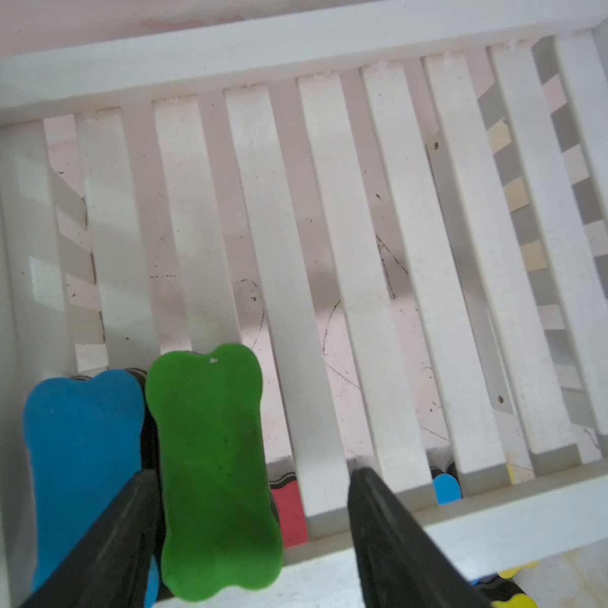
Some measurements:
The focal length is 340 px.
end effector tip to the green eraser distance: 26 mm.
